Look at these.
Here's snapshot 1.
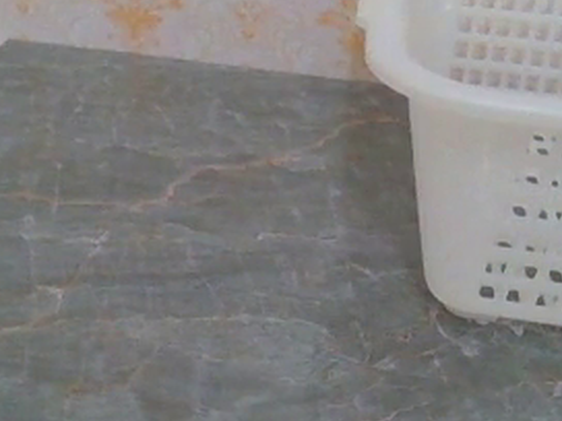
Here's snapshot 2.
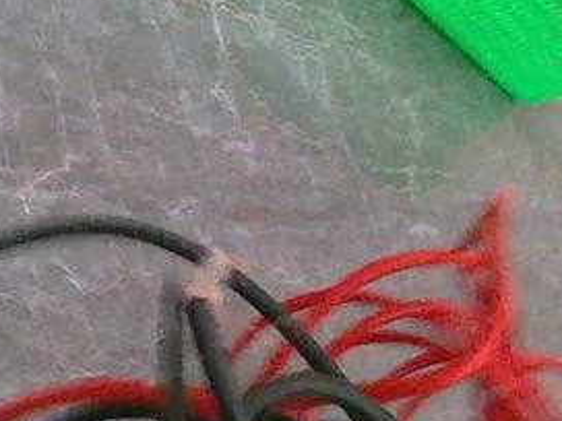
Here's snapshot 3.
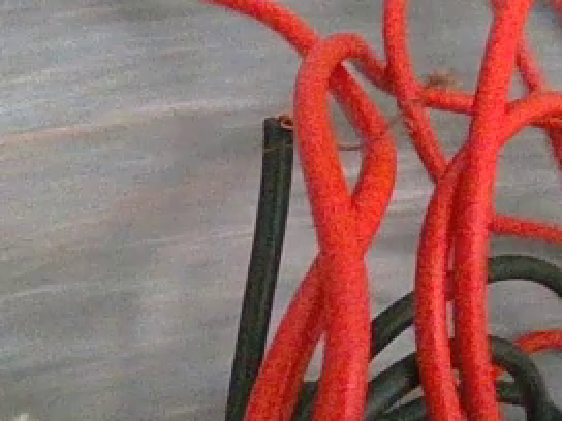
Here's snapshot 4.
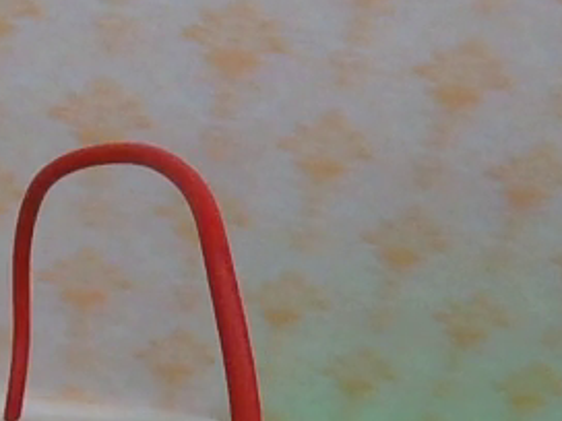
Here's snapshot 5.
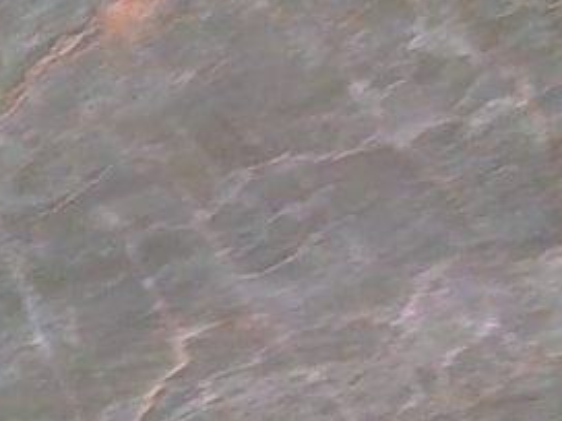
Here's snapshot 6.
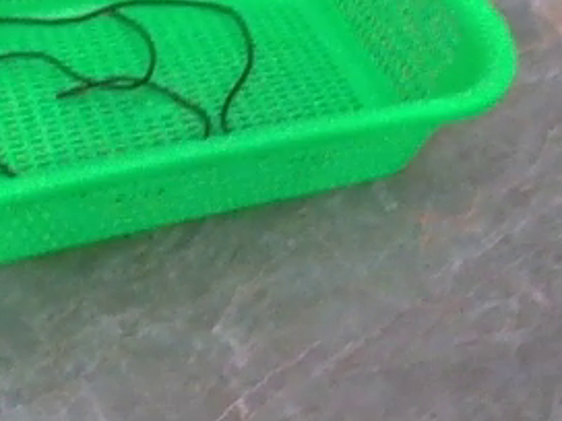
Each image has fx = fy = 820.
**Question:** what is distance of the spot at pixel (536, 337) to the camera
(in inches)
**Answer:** 18.2 inches.

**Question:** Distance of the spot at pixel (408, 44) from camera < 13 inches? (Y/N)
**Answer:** N.

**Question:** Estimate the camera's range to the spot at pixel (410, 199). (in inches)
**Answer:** 20.3 inches.

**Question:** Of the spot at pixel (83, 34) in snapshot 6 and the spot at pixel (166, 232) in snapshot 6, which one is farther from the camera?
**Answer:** The spot at pixel (83, 34) in snapshot 6.

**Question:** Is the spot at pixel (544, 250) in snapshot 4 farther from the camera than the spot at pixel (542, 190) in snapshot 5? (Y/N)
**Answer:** Y.

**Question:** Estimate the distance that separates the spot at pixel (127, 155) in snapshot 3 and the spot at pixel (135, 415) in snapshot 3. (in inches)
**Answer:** 1.5 inches.

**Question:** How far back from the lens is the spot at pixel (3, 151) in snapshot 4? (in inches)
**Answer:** 19.7 inches.

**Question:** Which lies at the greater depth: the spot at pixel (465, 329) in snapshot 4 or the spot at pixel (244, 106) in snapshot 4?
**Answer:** The spot at pixel (465, 329) in snapshot 4.

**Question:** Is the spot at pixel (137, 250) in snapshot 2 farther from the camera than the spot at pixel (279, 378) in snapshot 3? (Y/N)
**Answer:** Y.

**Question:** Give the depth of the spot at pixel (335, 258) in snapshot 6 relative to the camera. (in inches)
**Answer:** 18.7 inches.

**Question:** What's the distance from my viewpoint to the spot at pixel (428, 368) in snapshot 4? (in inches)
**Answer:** 24.9 inches.

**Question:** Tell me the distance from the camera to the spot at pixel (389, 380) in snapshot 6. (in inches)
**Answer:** 16.9 inches.

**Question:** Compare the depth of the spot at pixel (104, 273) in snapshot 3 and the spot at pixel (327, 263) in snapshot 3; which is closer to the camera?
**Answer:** The spot at pixel (327, 263) in snapshot 3.

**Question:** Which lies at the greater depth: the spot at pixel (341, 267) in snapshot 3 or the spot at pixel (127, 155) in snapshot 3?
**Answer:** The spot at pixel (127, 155) in snapshot 3.

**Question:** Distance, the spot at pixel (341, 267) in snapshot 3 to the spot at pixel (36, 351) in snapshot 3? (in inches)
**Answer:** 2.6 inches.

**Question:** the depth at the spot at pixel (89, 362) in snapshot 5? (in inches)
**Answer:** 5.6 inches.

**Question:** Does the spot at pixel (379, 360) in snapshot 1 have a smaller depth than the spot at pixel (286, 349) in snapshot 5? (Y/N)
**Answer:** N.

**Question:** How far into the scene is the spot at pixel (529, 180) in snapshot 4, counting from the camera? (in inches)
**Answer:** 21.8 inches.

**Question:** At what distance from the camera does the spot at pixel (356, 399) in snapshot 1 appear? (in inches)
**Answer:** 10.6 inches.

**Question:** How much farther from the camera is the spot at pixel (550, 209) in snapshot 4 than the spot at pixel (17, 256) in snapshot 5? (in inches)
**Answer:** 16.5 inches.

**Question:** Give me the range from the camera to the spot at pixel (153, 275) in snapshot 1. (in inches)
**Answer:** 12.5 inches.

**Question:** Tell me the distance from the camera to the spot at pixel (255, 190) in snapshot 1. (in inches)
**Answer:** 14.9 inches.

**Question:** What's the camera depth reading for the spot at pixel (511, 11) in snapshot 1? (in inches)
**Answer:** 17.7 inches.

